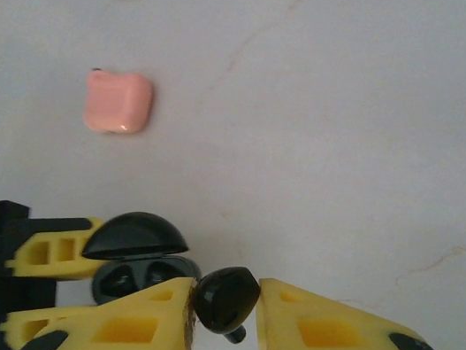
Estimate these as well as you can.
[request] Which of these is longer in real life, the dark earbud or the salmon-pink charging case near x=118, y=103?
[reply] the salmon-pink charging case
[request] Look at the dark earbud. Is the salmon-pink charging case near x=118, y=103 closer to the camera than that, or farther?
[reply] farther
[request] For moving the dark earbud to the salmon-pink charging case near x=118, y=103, state the direction in the image: up or down.
[reply] up
[request] Across the image, toward the dark earbud, which way does the open black case near x=142, y=276 need to go? Left or right?
[reply] right
[request] To reach the salmon-pink charging case near x=118, y=103, does the dark earbud need to go left or right, judging by the image?
[reply] left
